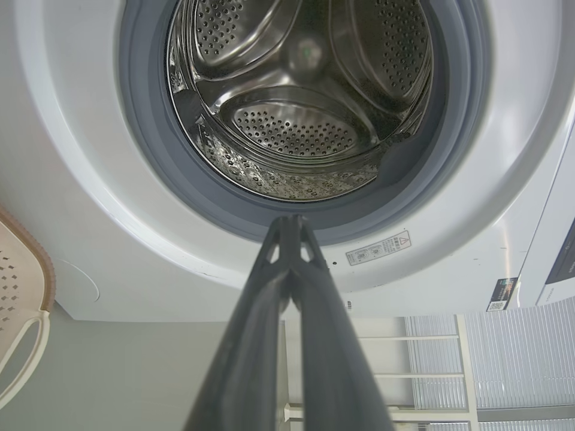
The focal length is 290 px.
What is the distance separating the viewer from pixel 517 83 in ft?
0.799

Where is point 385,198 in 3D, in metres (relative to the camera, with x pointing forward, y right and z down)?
(0.337, 0.113, -0.020)

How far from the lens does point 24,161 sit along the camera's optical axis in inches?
12.87

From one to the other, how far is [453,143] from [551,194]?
119 mm

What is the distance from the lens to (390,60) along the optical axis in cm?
56.3

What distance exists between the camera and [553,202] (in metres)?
0.291

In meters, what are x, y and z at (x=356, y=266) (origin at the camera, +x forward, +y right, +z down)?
(0.394, 0.092, 0.068)

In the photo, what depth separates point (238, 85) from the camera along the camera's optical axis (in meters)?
0.649

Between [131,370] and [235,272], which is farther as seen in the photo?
[131,370]

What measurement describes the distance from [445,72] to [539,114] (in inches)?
3.81

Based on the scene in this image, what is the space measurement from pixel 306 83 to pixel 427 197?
42.1cm

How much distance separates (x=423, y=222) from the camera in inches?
13.37

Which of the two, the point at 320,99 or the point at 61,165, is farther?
the point at 320,99

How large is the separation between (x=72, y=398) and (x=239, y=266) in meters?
0.441

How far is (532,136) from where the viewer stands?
0.262 metres

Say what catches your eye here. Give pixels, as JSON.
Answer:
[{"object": "white rack", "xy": [431, 375]}]

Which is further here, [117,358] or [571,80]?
[117,358]

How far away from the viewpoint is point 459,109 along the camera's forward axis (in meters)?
0.261
